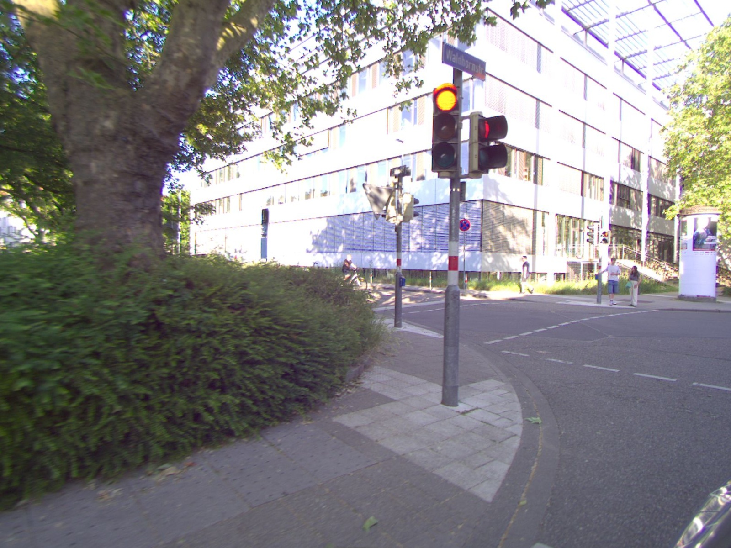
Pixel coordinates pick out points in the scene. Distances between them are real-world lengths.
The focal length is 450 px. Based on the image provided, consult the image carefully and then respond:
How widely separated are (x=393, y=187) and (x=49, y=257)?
305 inches

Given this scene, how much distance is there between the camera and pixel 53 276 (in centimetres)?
319

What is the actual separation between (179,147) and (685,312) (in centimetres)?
1604

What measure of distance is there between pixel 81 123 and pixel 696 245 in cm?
2408

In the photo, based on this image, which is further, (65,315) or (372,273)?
(372,273)

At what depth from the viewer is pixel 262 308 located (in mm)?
3784

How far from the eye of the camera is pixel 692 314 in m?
13.6

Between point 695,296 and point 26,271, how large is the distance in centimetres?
2444

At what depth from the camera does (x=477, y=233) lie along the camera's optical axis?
27933 millimetres

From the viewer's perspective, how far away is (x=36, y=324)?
2893mm

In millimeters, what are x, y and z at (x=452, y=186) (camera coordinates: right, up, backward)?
(5603, 5427, -29187)

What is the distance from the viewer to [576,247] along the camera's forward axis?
3478 cm

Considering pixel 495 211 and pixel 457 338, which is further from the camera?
pixel 495 211

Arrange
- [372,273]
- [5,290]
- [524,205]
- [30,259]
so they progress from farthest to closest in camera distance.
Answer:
1. [524,205]
2. [372,273]
3. [30,259]
4. [5,290]

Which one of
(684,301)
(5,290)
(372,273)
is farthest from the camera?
(372,273)

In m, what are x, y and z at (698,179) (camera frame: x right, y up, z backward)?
(20.61, 5.63, -28.25)

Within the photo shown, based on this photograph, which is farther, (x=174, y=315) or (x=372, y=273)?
(x=372, y=273)

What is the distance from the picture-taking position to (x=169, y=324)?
3.17m

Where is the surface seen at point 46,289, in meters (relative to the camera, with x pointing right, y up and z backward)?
(-2.02, -0.10, -2.85)

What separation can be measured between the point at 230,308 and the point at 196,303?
35 cm

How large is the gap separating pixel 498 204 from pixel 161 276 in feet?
90.0

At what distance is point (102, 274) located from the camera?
3.19 m

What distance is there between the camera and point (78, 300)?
9.53 ft
